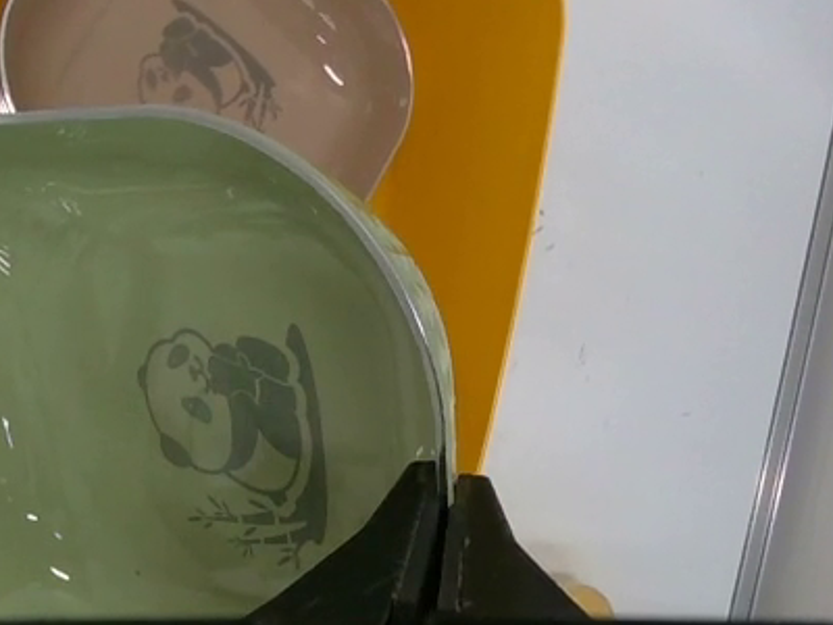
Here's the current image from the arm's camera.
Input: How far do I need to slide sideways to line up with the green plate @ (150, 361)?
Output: Left 65 mm
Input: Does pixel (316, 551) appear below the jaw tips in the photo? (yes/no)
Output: Yes
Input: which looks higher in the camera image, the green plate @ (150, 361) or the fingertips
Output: The green plate @ (150, 361)
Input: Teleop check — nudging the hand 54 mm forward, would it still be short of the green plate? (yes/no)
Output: No
